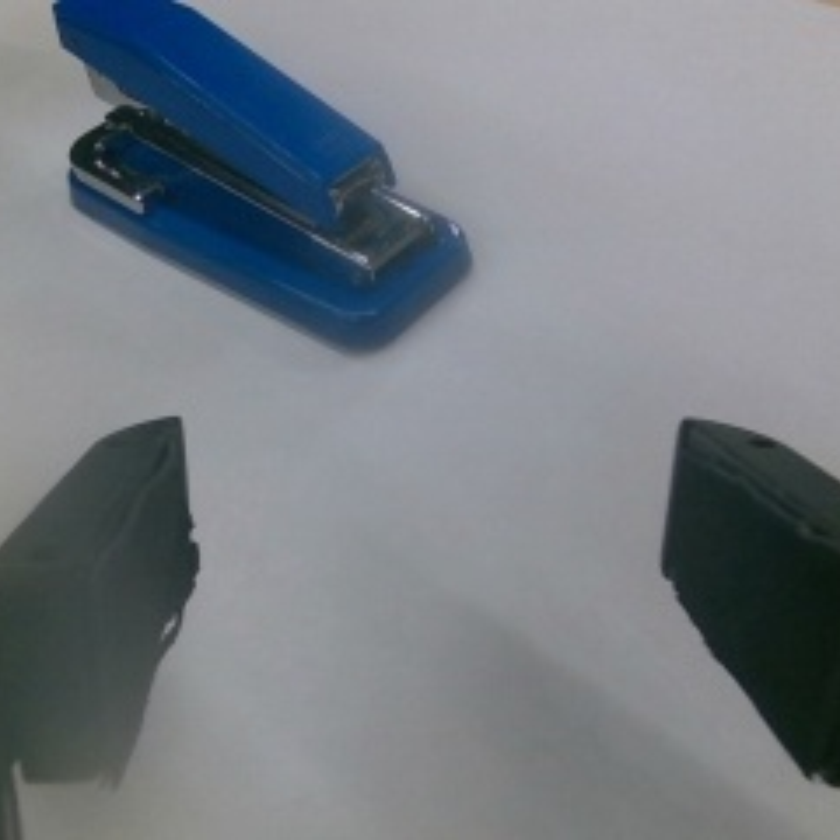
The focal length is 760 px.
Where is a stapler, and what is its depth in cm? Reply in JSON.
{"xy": [257, 166], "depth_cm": 19.3}
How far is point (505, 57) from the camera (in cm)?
28.8
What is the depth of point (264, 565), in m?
0.16
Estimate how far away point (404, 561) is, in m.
0.16
